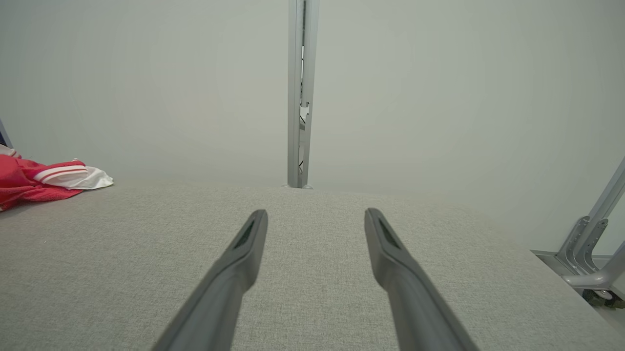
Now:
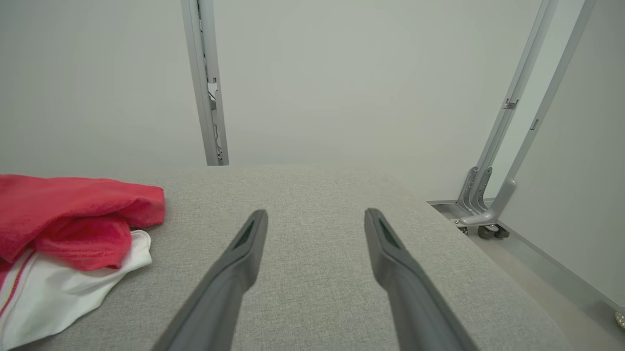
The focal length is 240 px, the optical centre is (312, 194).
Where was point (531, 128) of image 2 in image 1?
out of view
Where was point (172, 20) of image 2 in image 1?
[277, 49]
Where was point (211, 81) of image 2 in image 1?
[304, 105]
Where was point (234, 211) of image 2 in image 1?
[332, 248]
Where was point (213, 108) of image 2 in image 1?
[301, 130]
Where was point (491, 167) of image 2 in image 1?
[607, 219]
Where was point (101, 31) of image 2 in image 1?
[216, 57]
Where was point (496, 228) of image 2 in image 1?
[609, 295]
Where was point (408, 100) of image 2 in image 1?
[512, 134]
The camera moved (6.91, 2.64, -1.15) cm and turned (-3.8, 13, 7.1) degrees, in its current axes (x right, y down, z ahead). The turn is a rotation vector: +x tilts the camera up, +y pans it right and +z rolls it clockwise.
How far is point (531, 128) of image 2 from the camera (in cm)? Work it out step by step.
Same point in image 1: out of view, so can't triangulate
Estimated depth ~ 74.1 cm
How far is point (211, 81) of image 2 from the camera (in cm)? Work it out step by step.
Same point in image 1: (304, 105)
Lens distortion: small
Without the rotation = (304, 105) rotated by (3.8, -13, -7.1) degrees = (234, 88)
Parallax in x = 234 - 211 = 23 px
Pixels from centre = 234 - 312 = -78 px
Depth = (focal length * move right - pixels from centre * move ahead) / parallax = (240 * 6.91 - (-78) * (-1.15)) / 23 = (1658.4 - 89.7) / 23 = 1568.7 / 23 = 68.2 cm
